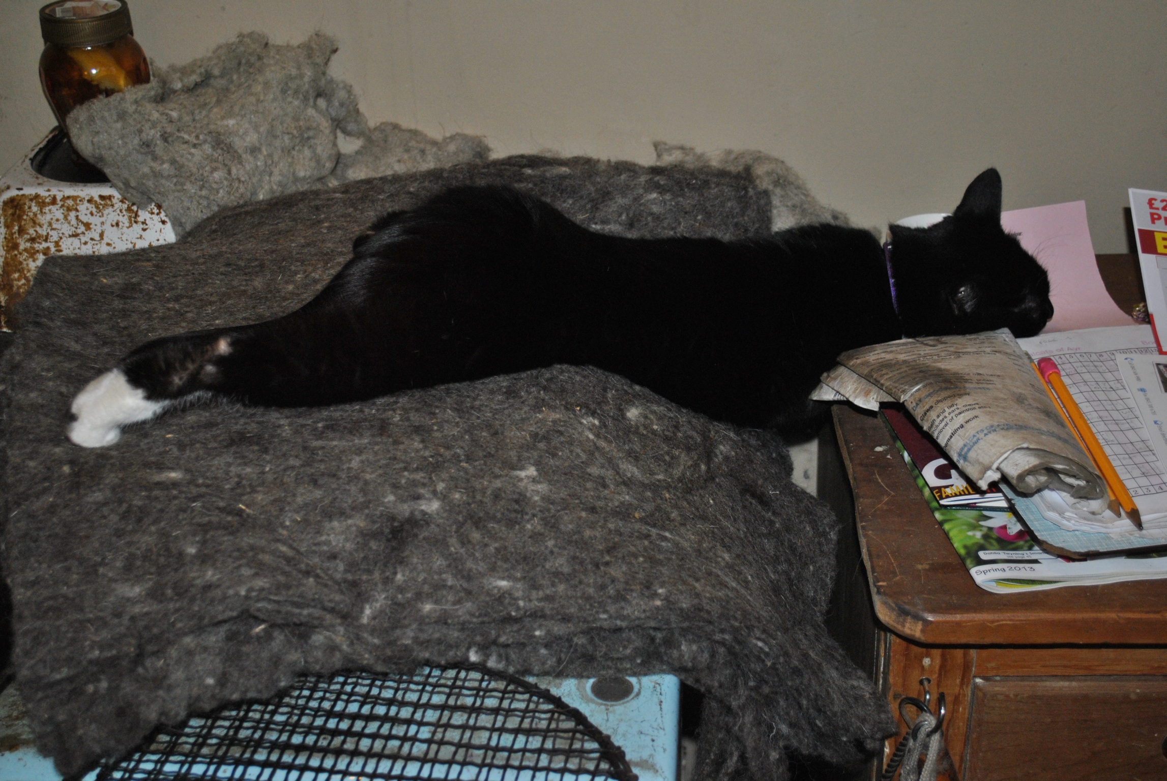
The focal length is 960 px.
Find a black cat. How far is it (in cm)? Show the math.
Location: (594, 309)
Edge pixels: (76, 400), (1042, 274)
Size in the image = √((1042 - 76)² + (400 - 274)²) = 974 px
Actual size ≈ 79.0 cm
Depth = focal length · actual size / size in the image = 960 · 79.0 / 974 = 77.9 cm
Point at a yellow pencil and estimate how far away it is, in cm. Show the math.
Location: (1089, 439)
Edge pixels: (1042, 358), (1140, 528)
Size in the image = √((1140 - 1042)² + (528 - 358)²) = 196 px
Actual size ≈ 14.9 cm
Depth = focal length · actual size / size in the image = 960 · 14.9 / 196 = 73.0 cm
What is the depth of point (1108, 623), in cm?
62.8
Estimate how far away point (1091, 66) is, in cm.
103.0
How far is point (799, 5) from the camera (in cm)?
102.0
